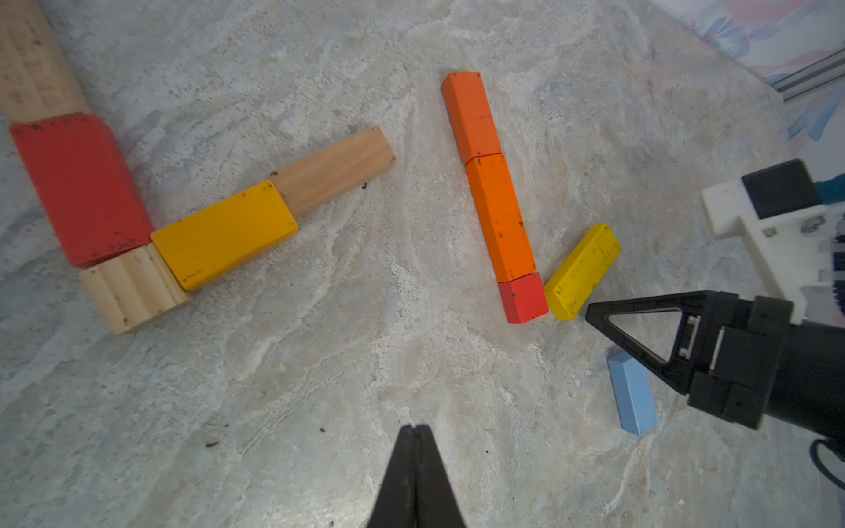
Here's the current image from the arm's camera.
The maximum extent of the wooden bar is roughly 7.3 centimeters.
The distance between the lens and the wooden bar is 17.6 centimeters.
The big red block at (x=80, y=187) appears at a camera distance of 13.0 centimeters.
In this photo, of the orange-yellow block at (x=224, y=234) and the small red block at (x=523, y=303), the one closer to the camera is the orange-yellow block.
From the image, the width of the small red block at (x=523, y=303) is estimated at 3.3 centimeters.
